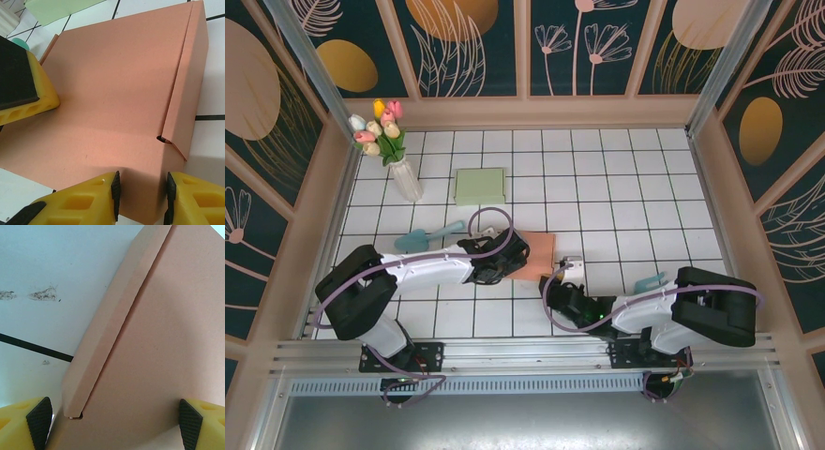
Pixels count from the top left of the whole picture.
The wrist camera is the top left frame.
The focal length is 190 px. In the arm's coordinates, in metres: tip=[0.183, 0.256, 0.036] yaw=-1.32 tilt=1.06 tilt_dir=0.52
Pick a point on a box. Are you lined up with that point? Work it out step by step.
Box: pixel (117, 93)
Going straight down, the gripper lands at: (143, 182)
Error right in the image ≈ -0.013 m
Error up in the image ≈ 0.055 m
Image right, in the arm's axes = (cos(yaw), sin(yaw)) = (cos(-1.32), sin(-1.32)) = (0.248, -0.969)
Image up, in the arm's axes = (-sin(yaw), cos(yaw)) = (0.969, 0.248)
Move = error right · image right + error up · image up = -0.013 · (0.248, -0.969) + 0.055 · (0.969, 0.248) = (0.050, 0.026) m
Goal = tip + move = (0.183, 0.256) + (0.050, 0.026) = (0.233, 0.282) m
Length of the move = √(0.050² + 0.026²) = 0.056 m
Lined up (within 0.02 m)? 0.056 ≥ 0.02, so no
